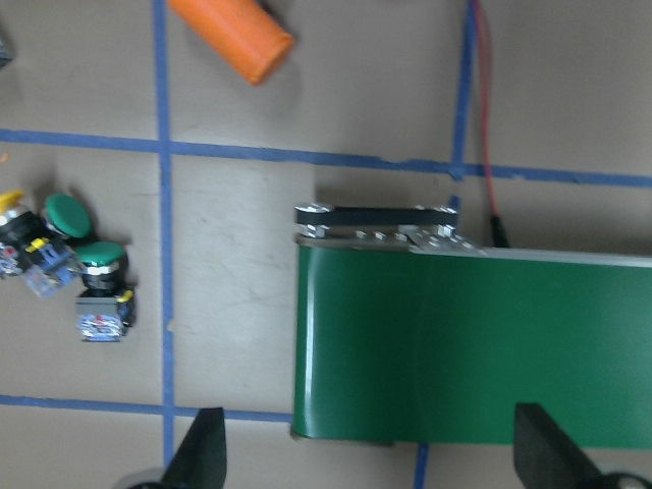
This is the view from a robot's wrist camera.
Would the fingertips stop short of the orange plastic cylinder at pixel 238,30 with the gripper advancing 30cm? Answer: No.
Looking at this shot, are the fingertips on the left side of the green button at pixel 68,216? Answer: No.
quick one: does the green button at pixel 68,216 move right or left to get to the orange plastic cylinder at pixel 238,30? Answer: Right.
